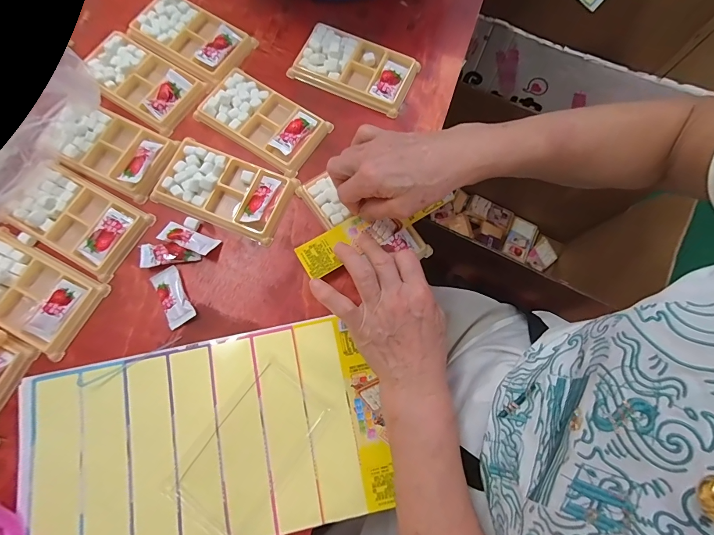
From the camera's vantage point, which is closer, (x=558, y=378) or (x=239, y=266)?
(x=558, y=378)

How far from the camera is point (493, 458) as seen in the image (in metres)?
0.274

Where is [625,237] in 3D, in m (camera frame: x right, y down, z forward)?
(0.574, -0.065, 0.749)

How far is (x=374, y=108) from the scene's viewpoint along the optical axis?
40.6cm

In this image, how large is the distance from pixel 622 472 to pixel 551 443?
54 millimetres

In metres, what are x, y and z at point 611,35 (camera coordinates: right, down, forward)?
(0.591, -0.540, 0.815)

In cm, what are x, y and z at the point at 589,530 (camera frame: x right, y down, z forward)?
(11.6, 13.2, 17.5)

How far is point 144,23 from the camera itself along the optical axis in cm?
41.6

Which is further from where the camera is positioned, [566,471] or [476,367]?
[476,367]

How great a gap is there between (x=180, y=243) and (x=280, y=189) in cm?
11.4

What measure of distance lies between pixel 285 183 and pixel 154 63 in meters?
0.221

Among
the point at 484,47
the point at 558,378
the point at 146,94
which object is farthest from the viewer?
the point at 484,47

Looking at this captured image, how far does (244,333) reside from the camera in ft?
1.123

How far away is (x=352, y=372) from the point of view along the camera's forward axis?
13.18 inches

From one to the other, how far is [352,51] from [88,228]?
350 mm

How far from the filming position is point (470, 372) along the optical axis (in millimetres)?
369

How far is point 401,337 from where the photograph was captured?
0.290 m

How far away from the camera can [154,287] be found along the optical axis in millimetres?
348

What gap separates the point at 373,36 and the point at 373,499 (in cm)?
49.1

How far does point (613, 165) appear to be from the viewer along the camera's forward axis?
0.297m

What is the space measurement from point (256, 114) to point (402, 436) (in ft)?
1.164

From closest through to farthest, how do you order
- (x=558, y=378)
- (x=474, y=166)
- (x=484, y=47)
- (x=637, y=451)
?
(x=637, y=451) → (x=558, y=378) → (x=474, y=166) → (x=484, y=47)

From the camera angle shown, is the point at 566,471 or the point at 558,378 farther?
the point at 558,378
